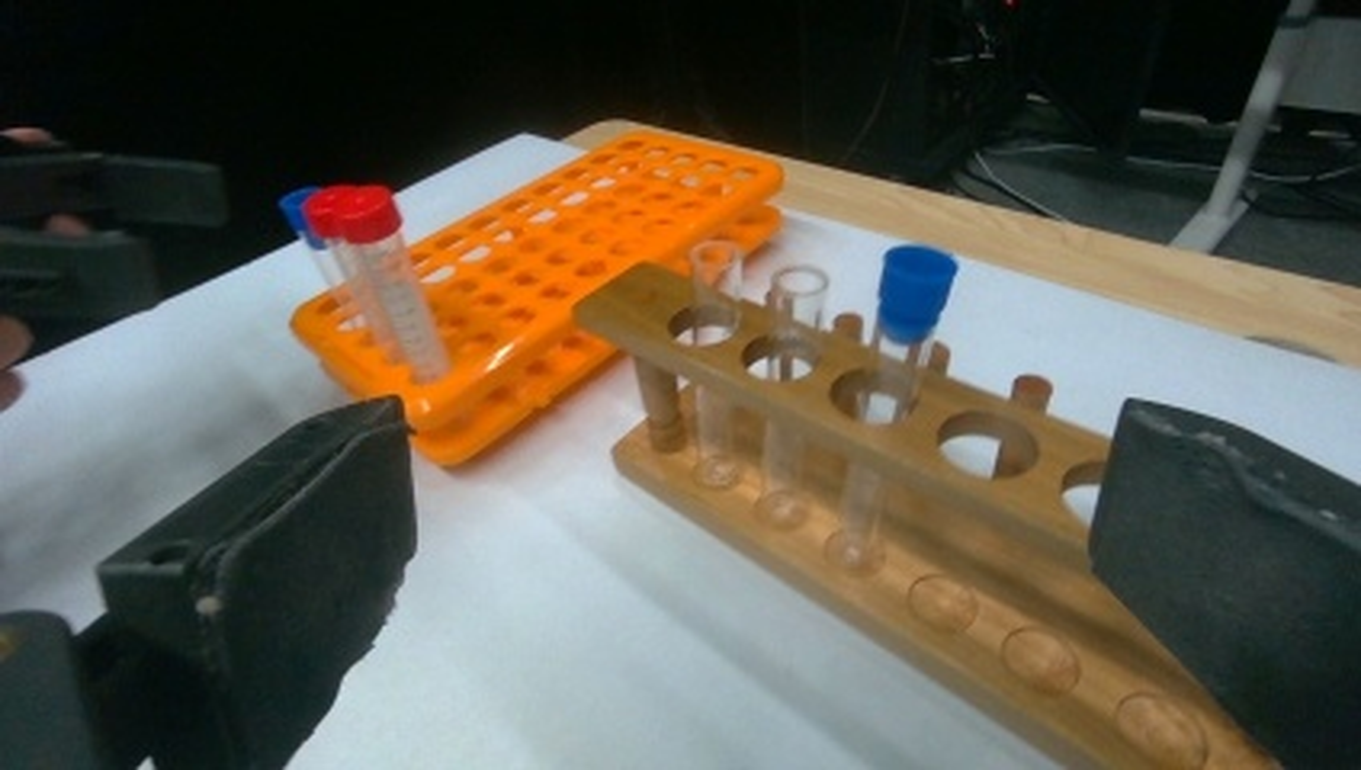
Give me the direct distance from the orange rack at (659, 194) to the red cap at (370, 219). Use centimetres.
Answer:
18.4 cm
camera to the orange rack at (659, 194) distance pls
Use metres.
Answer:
0.379 m
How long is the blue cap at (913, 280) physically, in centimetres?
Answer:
2.2 cm
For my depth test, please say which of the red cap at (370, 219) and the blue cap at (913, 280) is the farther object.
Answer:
The red cap
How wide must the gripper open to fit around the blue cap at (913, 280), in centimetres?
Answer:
1.5 cm
